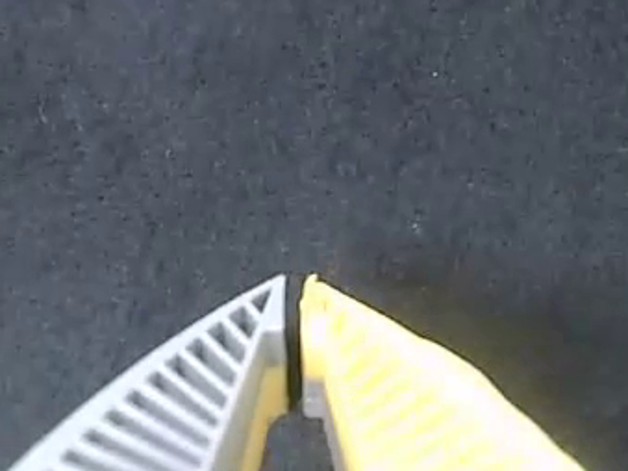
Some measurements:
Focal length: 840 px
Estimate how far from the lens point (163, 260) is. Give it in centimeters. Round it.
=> 15 cm.
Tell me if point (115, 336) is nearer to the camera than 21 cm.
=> Yes.
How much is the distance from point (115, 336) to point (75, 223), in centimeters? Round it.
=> 2 cm.
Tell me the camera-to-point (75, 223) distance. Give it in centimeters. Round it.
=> 16 cm.
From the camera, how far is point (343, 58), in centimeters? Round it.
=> 15 cm.
